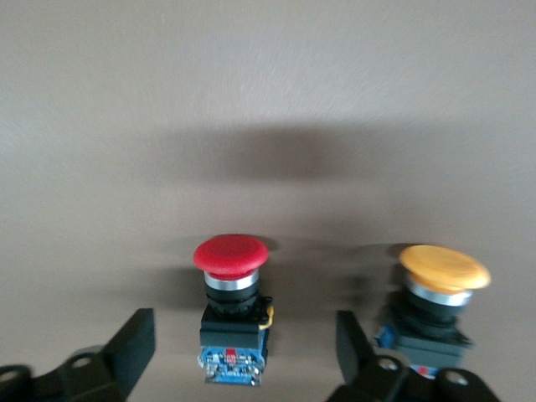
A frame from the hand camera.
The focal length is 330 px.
For the red-capped button, is its width over 9cm? No
What's the z-distance of the orange-yellow cap from the camera? 15cm
Please tell me the depth of the red-capped button as seen from the camera. 16cm
